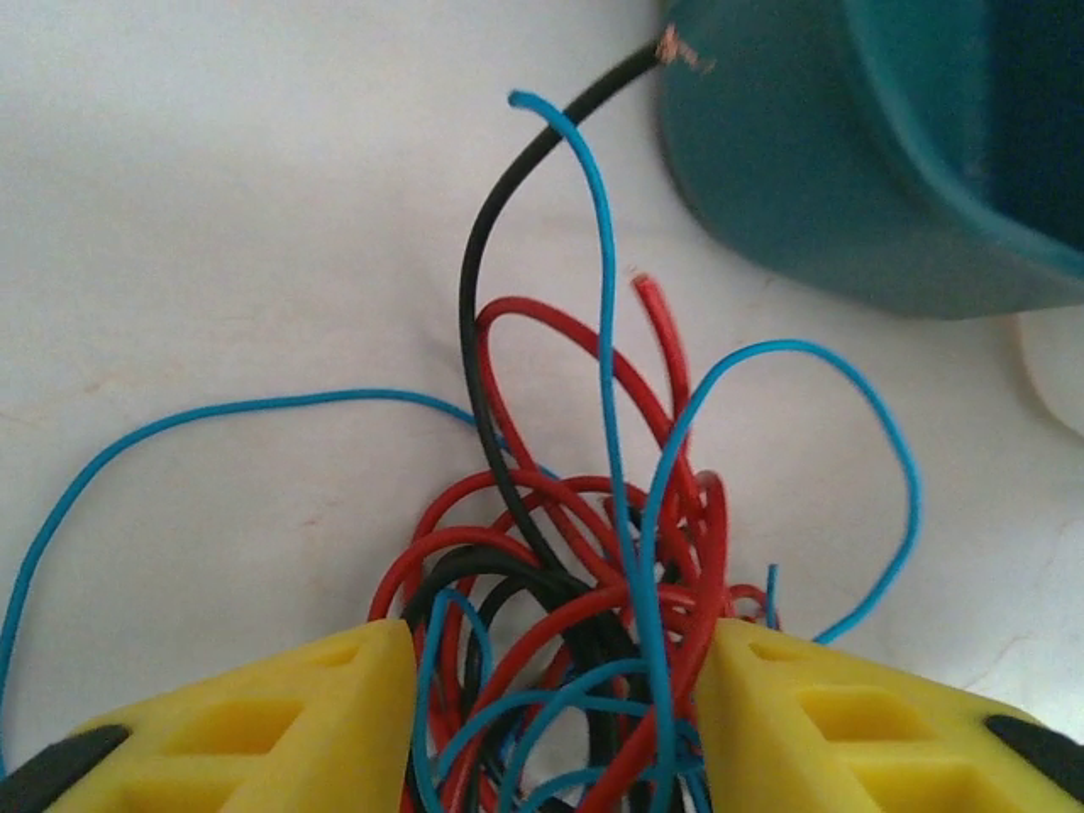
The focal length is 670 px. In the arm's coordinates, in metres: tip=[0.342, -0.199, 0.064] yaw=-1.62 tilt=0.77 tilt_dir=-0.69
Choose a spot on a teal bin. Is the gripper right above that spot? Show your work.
Teal bin: pixel (883, 151)
Going straight down, the gripper lands at: (459, 618)
Offset right in the picture ≈ 0.057 m
Offset up in the picture ≈ 0.082 m
Picture right, in the arm's axes = (cos(yaw), sin(yaw)) = (cos(-1.62), sin(-1.62)) = (-0.049, -0.999)
Picture up, in the arm's axes = (-sin(yaw), cos(yaw)) = (0.999, -0.049)
Move = offset right × picture right + offset up × picture up = 0.057 × (-0.049, -0.999) + 0.082 × (0.999, -0.049) = (0.079, -0.061) m
New position = tip + move = (0.342, -0.199) + (0.079, -0.061) = (0.421, -0.260) m
Length of the move = √(0.079² + (-0.061)²) = 0.100 m
Lined up (within 0.02 m)? 0.100 ≥ 0.02, so no
